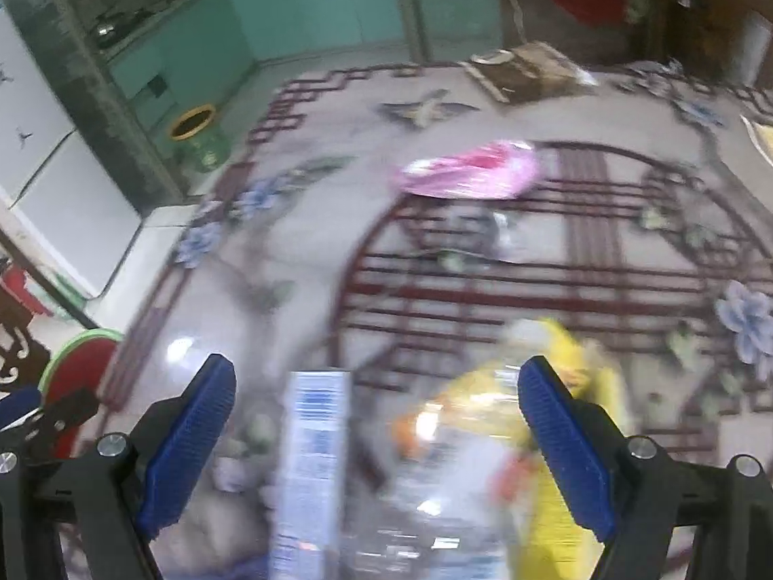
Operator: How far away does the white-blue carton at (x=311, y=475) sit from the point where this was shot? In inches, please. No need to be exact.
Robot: Approximately 9 in.
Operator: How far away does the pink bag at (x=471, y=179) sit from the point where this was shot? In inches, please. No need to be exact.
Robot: Approximately 16 in.
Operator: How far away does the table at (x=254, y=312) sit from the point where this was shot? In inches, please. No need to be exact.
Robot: Approximately 15 in.
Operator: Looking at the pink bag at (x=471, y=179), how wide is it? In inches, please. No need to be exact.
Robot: roughly 2 in
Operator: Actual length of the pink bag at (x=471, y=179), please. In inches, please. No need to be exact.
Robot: 5 in or so.
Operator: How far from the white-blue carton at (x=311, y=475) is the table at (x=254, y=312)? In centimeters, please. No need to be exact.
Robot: About 19 cm, straight-line.
